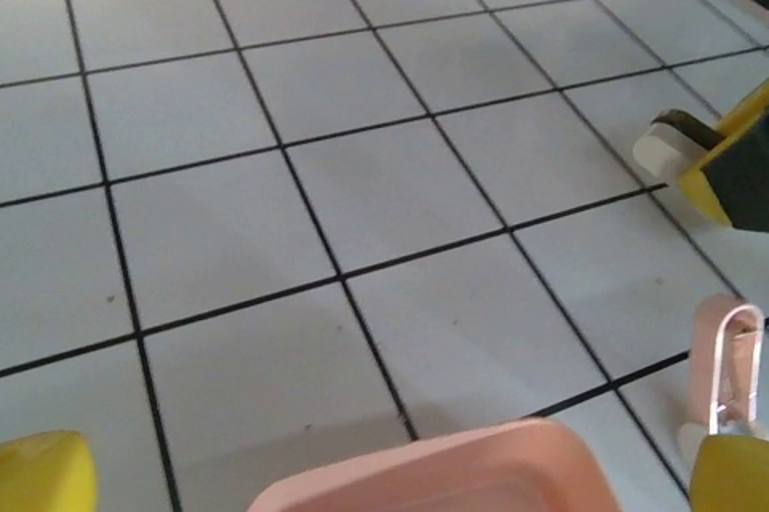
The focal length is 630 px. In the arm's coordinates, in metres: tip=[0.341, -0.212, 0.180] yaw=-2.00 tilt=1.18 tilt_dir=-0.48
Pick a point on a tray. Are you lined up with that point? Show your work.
Tray: at (355, 495)
Where the gripper would land, going straight down: below the picture
Offset right in the picture ~ 0.006 m
Offset up in the picture ~ 0.047 m
Picture right, in the arm's axes = (cos(yaw), sin(yaw)) = (cos(-2.00), sin(-2.00)) = (-0.416, -0.909)
Picture up, in the arm's axes = (-sin(yaw), cos(yaw)) = (0.909, -0.416)
Move = offset right * picture right + offset up * picture up = 0.006 * (-0.416, -0.909) + 0.047 * (0.909, -0.416) = (0.040, -0.025) m
New position = tip + move = (0.341, -0.212) + (0.040, -0.025) = (0.381, -0.237) m
Distance to move = sqrt(0.040**2 + (-0.025)**2) = 0.047 m
Lined up (within 0.02 m)? 0.047 >= 0.02, so no
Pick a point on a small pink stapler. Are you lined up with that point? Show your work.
Small pink stapler: at (725, 356)
Where the gripper would land, going straight down: below the picture
Offset right in the picture ~ 0.153 m
Offset up in the picture ~ 0.098 m
Picture right, in the arm's axes = (cos(yaw), sin(yaw)) = (cos(-2.00), sin(-2.00)) = (-0.416, -0.909)
Picture up, in the arm's axes = (-sin(yaw), cos(yaw)) = (0.909, -0.416)
Move = offset right * picture right + offset up * picture up = 0.153 * (-0.416, -0.909) + 0.098 * (0.909, -0.416) = (0.025, -0.180) m
New position = tip + move = (0.341, -0.212) + (0.025, -0.180) = (0.366, -0.392) m
Distance to move = sqrt(0.025**2 + (-0.180)**2) = 0.182 m
Lined up (within 0.02 m)? 0.182 >= 0.02, so no
